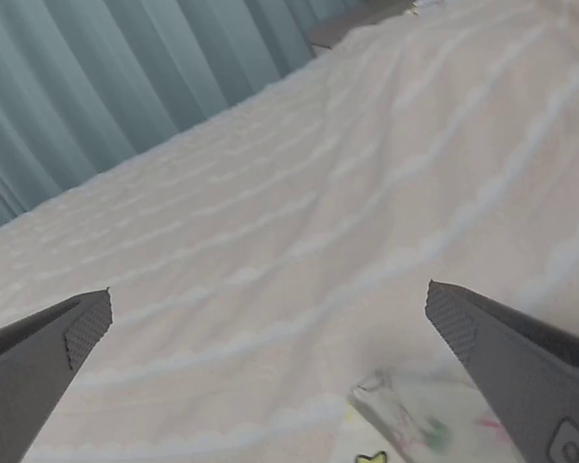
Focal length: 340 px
In this photo, of pixel (8, 36) and pixel (150, 178), the one closer to the camera is pixel (150, 178).
Seen from the camera, pixel (476, 214) lies at a depth of 23.3 centimeters.
From where the picture was taken, pixel (56, 76) is about 92.8 centimeters away.
Taking depth into account, pixel (150, 178) and pixel (8, 36) are 87.2 centimeters apart.
The distance from the camera to pixel (535, 20) comes out to 25.2 centimeters.
The depth of pixel (21, 277) is 55.0 centimeters.
